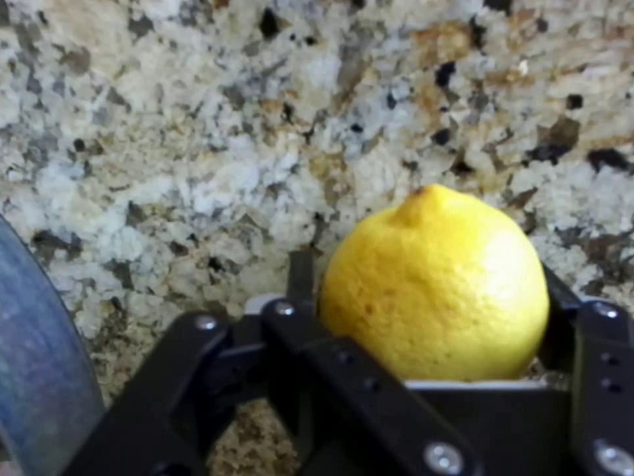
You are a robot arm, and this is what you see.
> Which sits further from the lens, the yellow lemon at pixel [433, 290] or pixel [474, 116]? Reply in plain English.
Comparing how far pixel [474, 116] and the yellow lemon at pixel [433, 290] are from the camera, the farther is pixel [474, 116].
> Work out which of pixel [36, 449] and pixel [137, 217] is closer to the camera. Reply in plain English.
From the camera's viewpoint, the closer of pixel [36, 449] and pixel [137, 217] is pixel [36, 449].
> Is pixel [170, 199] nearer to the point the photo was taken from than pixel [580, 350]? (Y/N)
N.
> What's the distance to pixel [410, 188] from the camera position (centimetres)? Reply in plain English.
From where the picture was taken, pixel [410, 188] is about 16.4 cm away.
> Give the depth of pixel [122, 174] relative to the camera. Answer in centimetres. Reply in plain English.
The camera is separated from pixel [122, 174] by 18.1 cm.
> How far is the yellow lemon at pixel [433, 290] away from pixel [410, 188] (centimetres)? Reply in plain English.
The distance of the yellow lemon at pixel [433, 290] from pixel [410, 188] is about 5.6 cm.
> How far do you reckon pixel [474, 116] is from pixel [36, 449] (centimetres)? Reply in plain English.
Between pixel [474, 116] and pixel [36, 449], the distance is 14.5 cm.
